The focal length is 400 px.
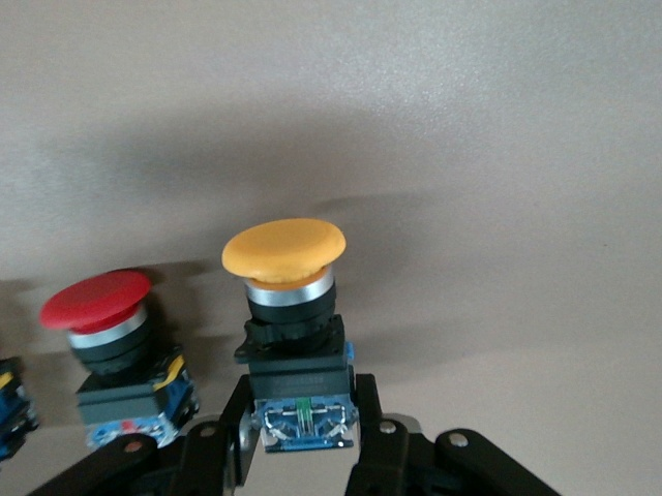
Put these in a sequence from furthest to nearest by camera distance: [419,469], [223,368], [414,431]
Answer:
[223,368] > [414,431] > [419,469]

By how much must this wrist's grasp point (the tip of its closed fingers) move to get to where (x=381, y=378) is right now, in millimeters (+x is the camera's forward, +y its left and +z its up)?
(25, -33, -1)

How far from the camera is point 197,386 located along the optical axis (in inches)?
7.55

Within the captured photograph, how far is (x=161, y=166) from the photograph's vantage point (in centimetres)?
15.7

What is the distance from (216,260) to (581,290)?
0.160m

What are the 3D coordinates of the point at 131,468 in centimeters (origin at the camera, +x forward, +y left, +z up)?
(10.1, 5.1, -5.6)

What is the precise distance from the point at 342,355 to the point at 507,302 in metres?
0.088

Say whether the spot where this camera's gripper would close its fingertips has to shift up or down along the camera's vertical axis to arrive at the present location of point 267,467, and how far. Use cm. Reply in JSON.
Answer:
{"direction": "down", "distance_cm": 5.3}

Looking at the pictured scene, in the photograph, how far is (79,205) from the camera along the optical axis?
16.2cm

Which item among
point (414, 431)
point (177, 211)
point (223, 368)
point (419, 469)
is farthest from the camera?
point (223, 368)

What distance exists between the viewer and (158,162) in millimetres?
157

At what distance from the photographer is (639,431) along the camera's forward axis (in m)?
0.199

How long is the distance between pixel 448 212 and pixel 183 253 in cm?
11.2

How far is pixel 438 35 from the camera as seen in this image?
14.3 cm

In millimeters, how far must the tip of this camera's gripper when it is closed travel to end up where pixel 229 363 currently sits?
45

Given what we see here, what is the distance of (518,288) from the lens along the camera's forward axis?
0.174m

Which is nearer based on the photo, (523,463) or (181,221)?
(181,221)

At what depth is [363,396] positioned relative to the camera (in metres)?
0.138

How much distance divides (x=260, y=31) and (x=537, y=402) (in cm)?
20.4

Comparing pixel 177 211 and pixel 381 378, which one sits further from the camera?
pixel 381 378

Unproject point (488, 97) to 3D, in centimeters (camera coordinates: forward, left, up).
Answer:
(14.9, -5.8, 5.7)

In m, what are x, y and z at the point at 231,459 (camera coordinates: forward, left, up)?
(0.117, 0.030, -0.062)

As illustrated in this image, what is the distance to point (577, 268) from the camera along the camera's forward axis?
17.1 cm

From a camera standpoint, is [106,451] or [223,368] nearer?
[106,451]

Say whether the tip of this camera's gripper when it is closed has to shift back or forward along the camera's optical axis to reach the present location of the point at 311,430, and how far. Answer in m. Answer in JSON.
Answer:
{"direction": "back", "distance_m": 0.024}

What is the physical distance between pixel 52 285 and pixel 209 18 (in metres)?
0.130

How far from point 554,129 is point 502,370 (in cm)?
10.9
